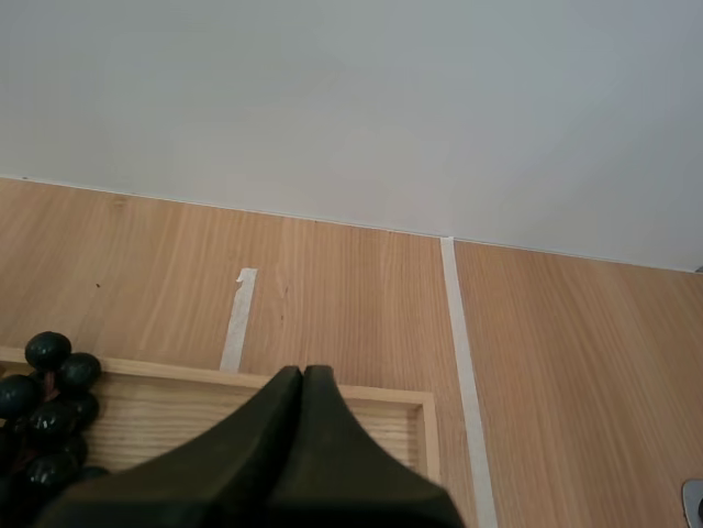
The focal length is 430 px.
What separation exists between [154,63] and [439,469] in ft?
1.00

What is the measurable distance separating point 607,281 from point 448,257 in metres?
0.15

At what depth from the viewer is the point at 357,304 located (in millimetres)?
323

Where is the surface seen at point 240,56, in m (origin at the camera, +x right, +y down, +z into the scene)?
(-0.068, -0.126, 0.252)

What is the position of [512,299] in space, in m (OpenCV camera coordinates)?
(0.130, 0.026, 0.350)

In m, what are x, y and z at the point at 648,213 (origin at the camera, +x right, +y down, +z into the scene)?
(0.244, -0.045, 0.349)

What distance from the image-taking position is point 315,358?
291 millimetres

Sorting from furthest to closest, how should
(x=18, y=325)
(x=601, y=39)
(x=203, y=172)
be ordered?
(x=203, y=172) > (x=18, y=325) > (x=601, y=39)

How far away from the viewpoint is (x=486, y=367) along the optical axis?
1.013 ft

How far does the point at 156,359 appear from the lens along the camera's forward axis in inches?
10.71

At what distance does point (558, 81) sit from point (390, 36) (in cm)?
10.8

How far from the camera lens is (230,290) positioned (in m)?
0.31

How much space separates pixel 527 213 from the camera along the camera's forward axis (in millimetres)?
354

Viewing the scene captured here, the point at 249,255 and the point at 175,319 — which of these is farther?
the point at 249,255

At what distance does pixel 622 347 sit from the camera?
1.118ft

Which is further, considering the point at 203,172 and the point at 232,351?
the point at 203,172

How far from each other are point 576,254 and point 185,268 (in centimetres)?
34.1

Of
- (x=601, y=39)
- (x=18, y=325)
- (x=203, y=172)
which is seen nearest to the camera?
(x=601, y=39)

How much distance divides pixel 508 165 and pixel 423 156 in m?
0.06

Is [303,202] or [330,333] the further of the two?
[303,202]

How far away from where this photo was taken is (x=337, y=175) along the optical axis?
0.33 meters

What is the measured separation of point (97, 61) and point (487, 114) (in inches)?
9.69

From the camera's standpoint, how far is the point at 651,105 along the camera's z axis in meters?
0.27
